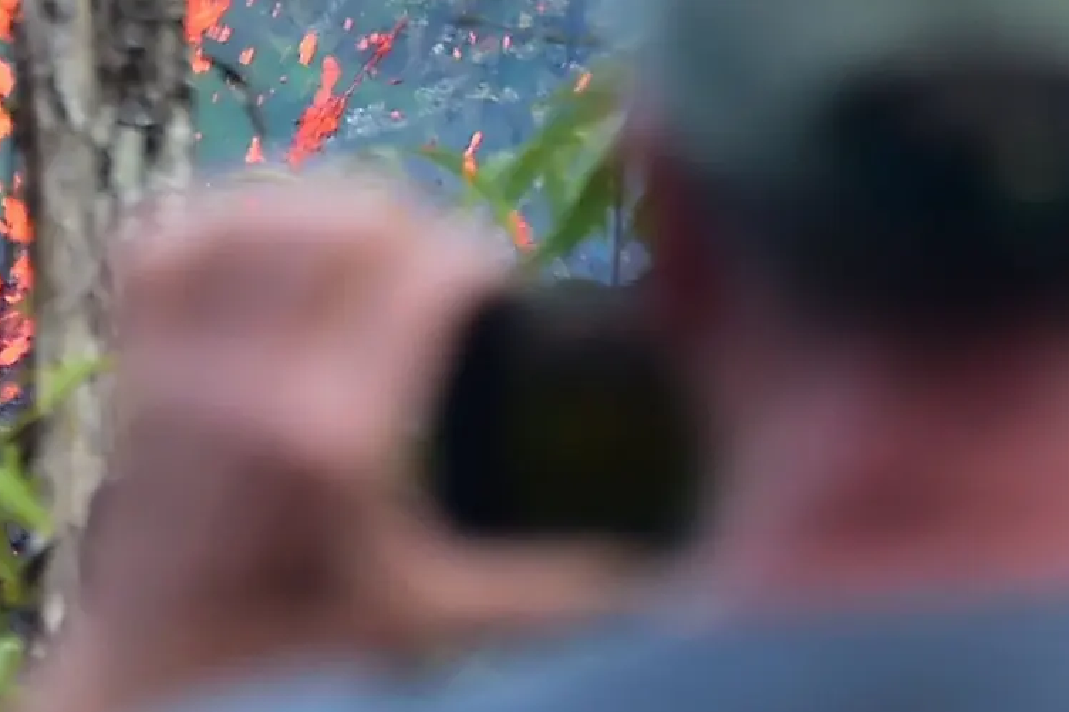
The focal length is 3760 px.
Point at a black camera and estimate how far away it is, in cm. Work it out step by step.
Location: (567, 422)
Opposite edges: (466, 324), (684, 540)
Size in the image = √((684 − 466)² + (540 − 324)²) = 307 px
Real size ≈ 8.9 cm
Depth = focal length × real size / size in the image = 3760 × 8.9 / 307 = 109.0 cm
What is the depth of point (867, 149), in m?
1.00
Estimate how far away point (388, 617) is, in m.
1.07
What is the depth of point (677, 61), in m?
1.04
